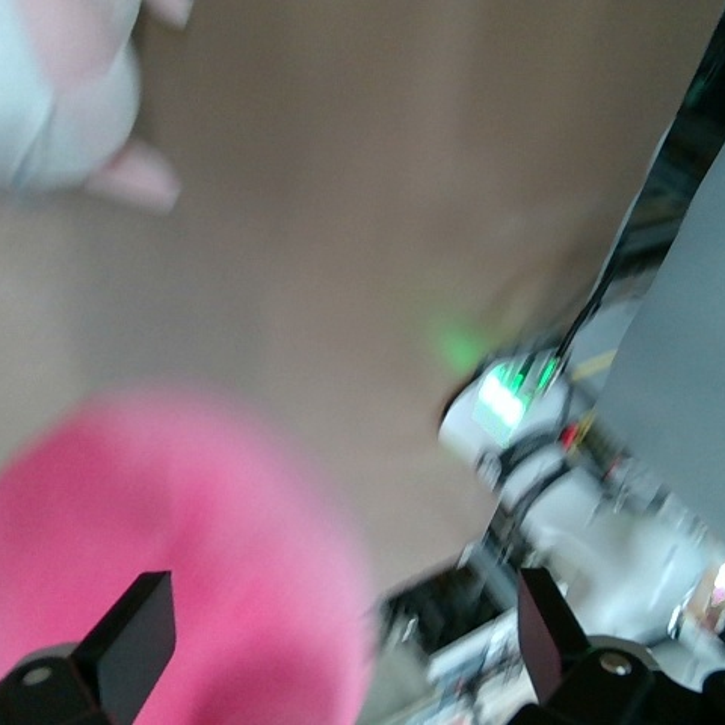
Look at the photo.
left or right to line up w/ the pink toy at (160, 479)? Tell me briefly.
The answer is left.
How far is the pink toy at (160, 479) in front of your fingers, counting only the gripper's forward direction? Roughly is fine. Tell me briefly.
About 98 mm, forward only.
